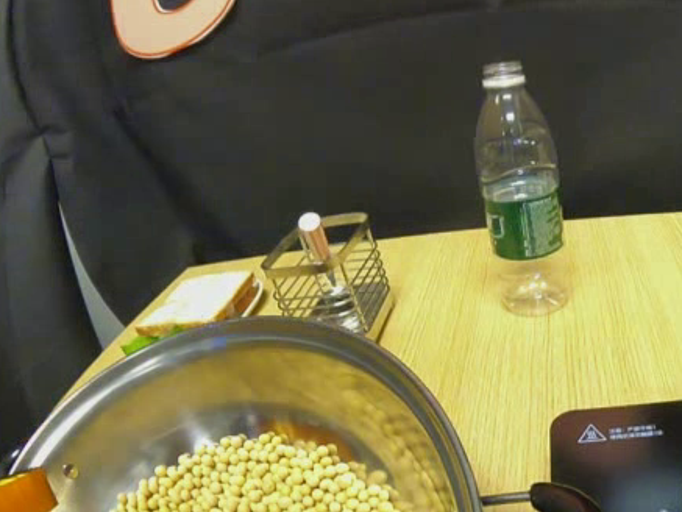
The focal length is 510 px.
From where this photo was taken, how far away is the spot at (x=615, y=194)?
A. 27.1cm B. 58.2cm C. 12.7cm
B.
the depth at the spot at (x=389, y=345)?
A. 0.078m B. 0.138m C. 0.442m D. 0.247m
C.
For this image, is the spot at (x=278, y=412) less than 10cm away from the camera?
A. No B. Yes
A.
